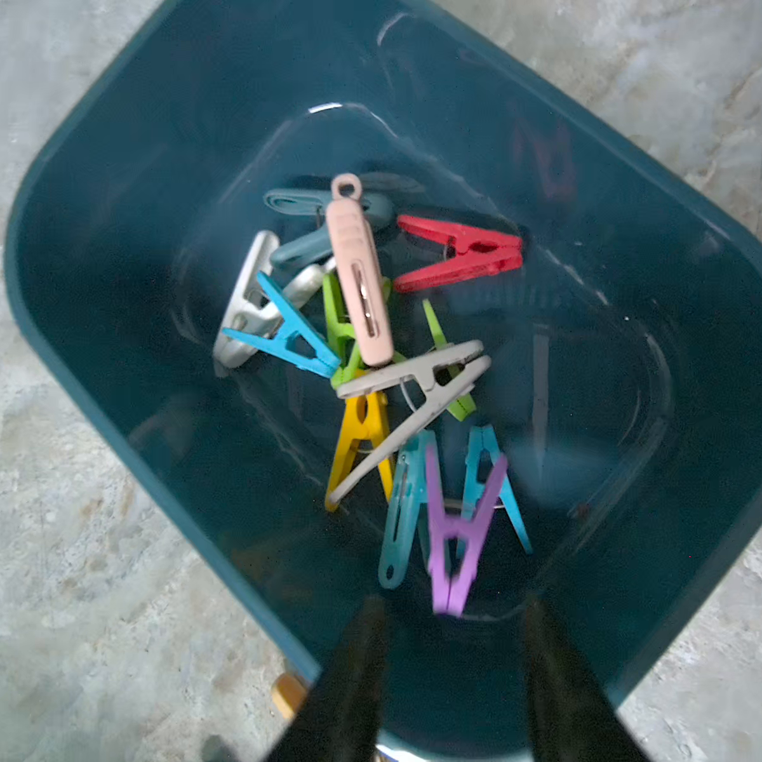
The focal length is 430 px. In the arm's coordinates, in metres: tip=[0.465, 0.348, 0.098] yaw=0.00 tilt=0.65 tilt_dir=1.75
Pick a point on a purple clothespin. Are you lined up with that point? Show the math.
Purple clothespin: at (455, 528)
Where the gripper would land if it went straight down: (465, 558)
Offset right in the image ≈ -0.004 m
Offset up in the image ≈ 0.009 m
Image right, in the arm's axes = (cos(yaw), sin(yaw)) = (cos(0.00), sin(0.00)) = (1.000, 0.000)
Image up, in the arm's axes = (-sin(yaw), cos(yaw)) = (0.000, 1.000)
Move = offset right × image right + offset up × image up = -0.004 × (1.000, 0.000) + 0.009 × (0.000, 1.000) = (-0.004, 0.009) m
Target = tip + move = (0.465, 0.348) + (-0.004, 0.009) = (0.461, 0.357) m
Length of the move = √((-0.004)² + 0.009²) = 0.010 m
Lined up (within 0.02 m)? 0.010 < 0.02, so yes
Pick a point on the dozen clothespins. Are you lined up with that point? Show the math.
Dozen clothespins: at (355, 284)
Where the gripper would land if it went straight down: (465, 558)
Offset right in the image ≈ -0.042 m
Offset up in the image ≈ 0.095 m
Image right, in the arm's axes = (cos(yaw), sin(yaw)) = (cos(0.00), sin(0.00)) = (1.000, 0.000)
Image up, in the arm's axes = (-sin(yaw), cos(yaw)) = (0.000, 1.000)
Move = offset right × image right + offset up × image up = -0.042 × (1.000, 0.000) + 0.095 × (0.000, 1.000) = (-0.042, 0.095) m
Target = tip + move = (0.465, 0.348) + (-0.042, 0.095) = (0.423, 0.443) m
Length of the move = √((-0.042)² + 0.095²) = 0.104 m
Lined up (within 0.02 m)? 0.104 ≥ 0.02, so no
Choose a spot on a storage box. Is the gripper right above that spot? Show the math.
Storage box: at (101, 218)
Where the gripper would land if it went straight down: (465, 558)
Offset right in the image ≈ -0.152 m
Offset up in the image ≈ 0.124 m
Image right, in the arm's axes = (cos(yaw), sin(yaw)) = (cos(0.00), sin(0.00)) = (1.000, 0.000)
Image up, in the arm's axes = (-sin(yaw), cos(yaw)) = (0.000, 1.000)
Move = offset right × image right + offset up × image up = -0.152 × (1.000, 0.000) + 0.124 × (0.000, 1.000) = (-0.152, 0.124) m
Target = tip + move = (0.465, 0.348) + (-0.152, 0.124) = (0.313, 0.472) m
Length of the move = √((-0.152)² + 0.124²) = 0.196 m
Lined up (within 0.02 m)? 0.196 ≥ 0.02, so no
